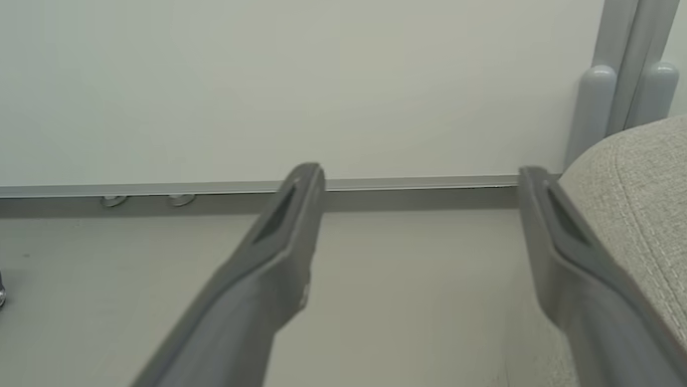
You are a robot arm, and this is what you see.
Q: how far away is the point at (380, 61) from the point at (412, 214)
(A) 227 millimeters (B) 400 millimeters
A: A
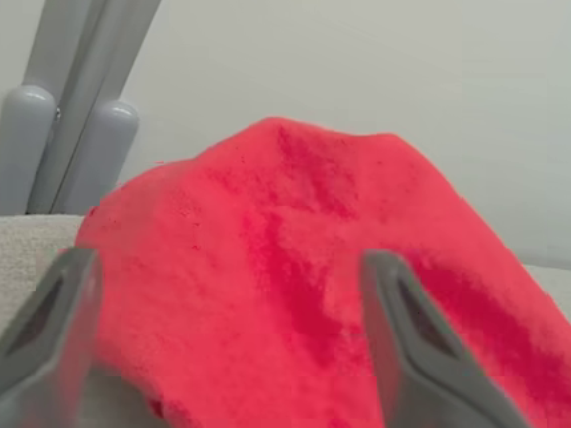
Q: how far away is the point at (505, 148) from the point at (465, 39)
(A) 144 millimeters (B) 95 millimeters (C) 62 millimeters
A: A
